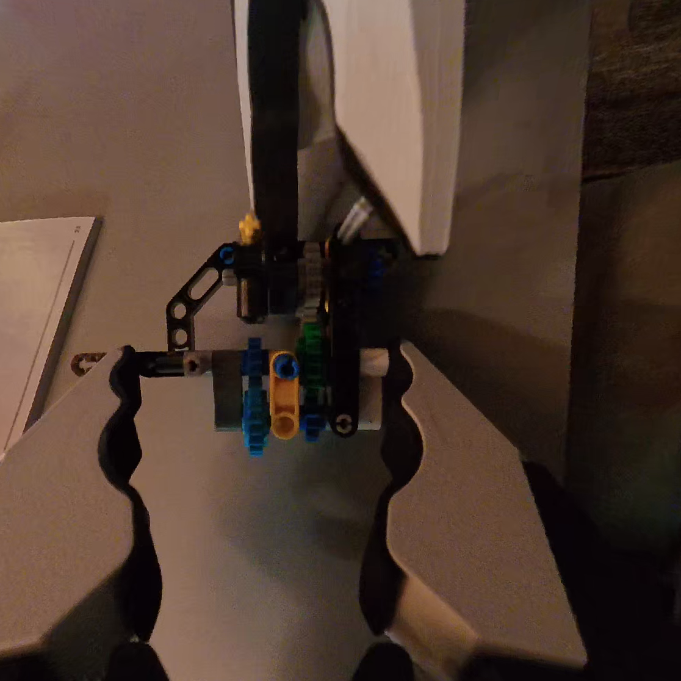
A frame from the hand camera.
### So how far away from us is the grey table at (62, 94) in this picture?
268 millimetres

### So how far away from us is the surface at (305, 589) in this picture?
137 millimetres

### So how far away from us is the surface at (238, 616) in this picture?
137 millimetres

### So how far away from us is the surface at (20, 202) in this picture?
244 millimetres

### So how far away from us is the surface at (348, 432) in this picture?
129 millimetres

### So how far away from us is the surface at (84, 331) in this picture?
198 millimetres

